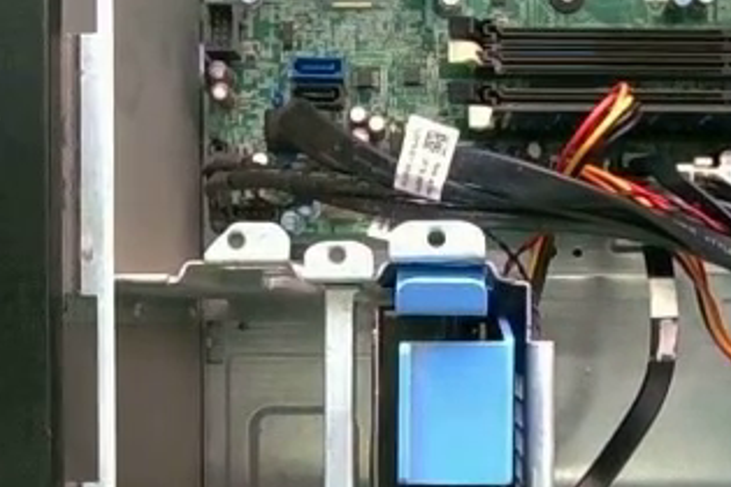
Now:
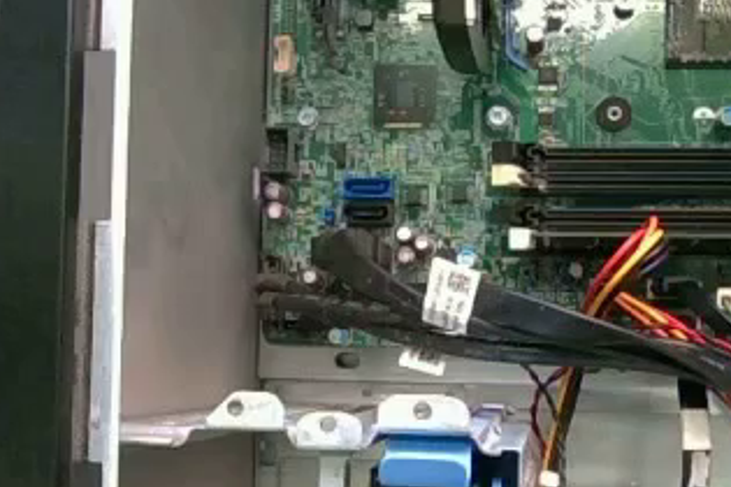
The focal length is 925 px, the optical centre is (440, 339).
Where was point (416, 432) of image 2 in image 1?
[431, 260]
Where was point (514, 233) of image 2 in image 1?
[473, 110]
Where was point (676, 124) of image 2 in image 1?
[628, 5]
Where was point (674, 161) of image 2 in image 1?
[628, 41]
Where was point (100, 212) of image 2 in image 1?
[85, 25]
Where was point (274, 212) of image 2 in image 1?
[220, 93]
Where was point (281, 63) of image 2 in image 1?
out of view
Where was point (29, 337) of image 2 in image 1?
[12, 155]
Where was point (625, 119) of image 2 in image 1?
[578, 0]
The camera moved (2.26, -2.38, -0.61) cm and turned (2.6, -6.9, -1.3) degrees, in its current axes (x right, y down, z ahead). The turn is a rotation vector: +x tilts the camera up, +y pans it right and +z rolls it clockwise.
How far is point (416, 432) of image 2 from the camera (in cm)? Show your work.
Match in image 1: (431, 260)
Lens distortion: small
Without the rotation = (431, 260) rotated by (-2.6, 6.9, 1.3) degrees = (544, 303)
Parallax in y = 303 - 432 = -129 px
Pixels from centre = 303 - 339 = -36 px
Depth = (focal length * move down - pixels from centre * move ahead) / parallax = (925 * (-2.38) - (-36) * (-0.61)) / (-129) = (-2201.5 - 21.96) / (-129) = -2223.46 / (-129) = 17.2 cm
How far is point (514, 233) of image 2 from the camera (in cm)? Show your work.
Match in image 1: (473, 110)
Lens distortion: small
Without the rotation = (473, 110) rotated by (-2.6, 6.9, 1.3) degrees = (589, 154)
Parallax in y = 154 - 233 = -79 px
Pixels from centre = 154 - 339 = -185 px
Depth = (focal length * move down - pixels from centre * move ahead) / parallax = (925 * (-2.38) - (-185) * (-0.61)) / (-79) = (-2201.5 - 112.85) / (-79) = -2314.35 / (-79) = 29.3 cm
